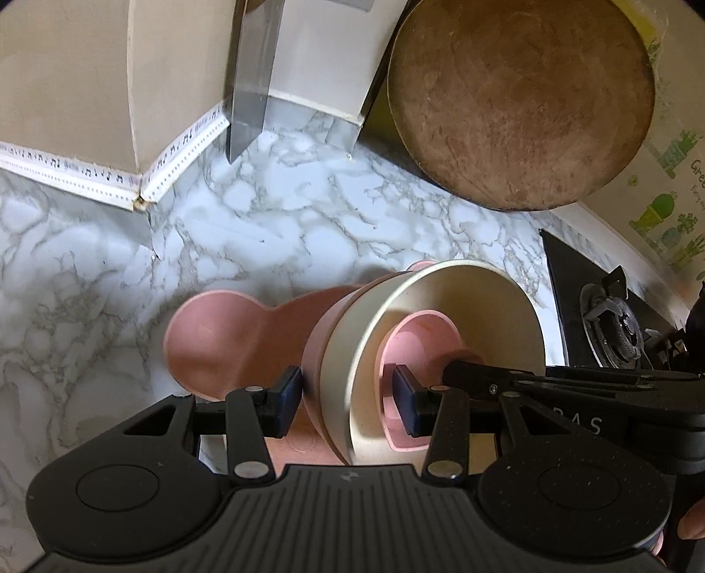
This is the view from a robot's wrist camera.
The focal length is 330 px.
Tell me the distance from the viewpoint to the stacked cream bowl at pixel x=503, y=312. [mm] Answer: approximately 153 mm
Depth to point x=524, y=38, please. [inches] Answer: approximately 9.4 in
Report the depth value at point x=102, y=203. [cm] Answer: approximately 21.9 cm
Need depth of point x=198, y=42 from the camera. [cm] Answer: approximately 19.2 cm
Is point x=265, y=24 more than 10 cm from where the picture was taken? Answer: yes
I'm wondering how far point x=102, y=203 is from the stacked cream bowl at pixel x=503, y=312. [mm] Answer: approximately 311 mm
